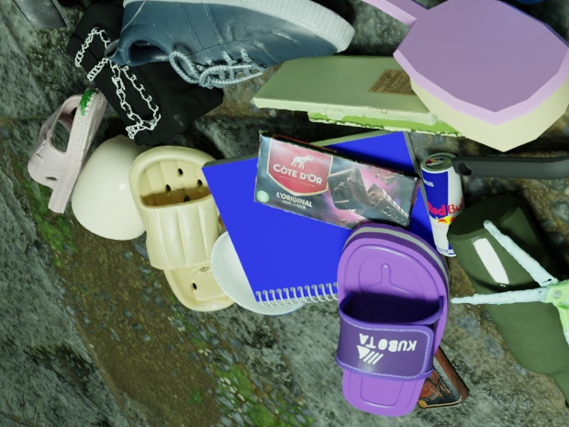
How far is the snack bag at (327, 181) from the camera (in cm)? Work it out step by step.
Opposite edges: (257, 165), (411, 210)
True size across the line of sight ≈ 14.9 cm
Size in pixels = √((411 - 257)² + (210 - 165)²) = 160 px
Focal length ≈ 840 px
Distance = focal length · true size / size in pixels = 840 · 14.9 / 160 = 78.2 cm
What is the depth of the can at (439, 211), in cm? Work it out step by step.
Opposite edges: (438, 152), (447, 256)
True size across the line of sight ≈ 9.4 cm
Size in pixels = √((447 - 438)² + (256 - 152)²) = 104 px
Distance = focal length · true size / size in pixels = 840 · 9.4 / 104 = 75.9 cm
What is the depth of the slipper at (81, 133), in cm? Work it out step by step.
Opposite edges: (97, 91), (49, 209)
True size across the line of sight ≈ 15.6 cm
Size in pixels = √((97 - 49)² + (209 - 91)²) = 127 px
Distance = focal length · true size / size in pixels = 840 · 15.6 / 127 = 103.2 cm
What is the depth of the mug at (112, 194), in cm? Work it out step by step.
Opposite edges: (115, 136), (114, 240)
True size across the line of sight ≈ 12.2 cm
Size in pixels = √((115 - 114)² + (240 - 136)²) = 104 px
Distance = focal length · true size / size in pixels = 840 · 12.2 / 104 = 98.5 cm
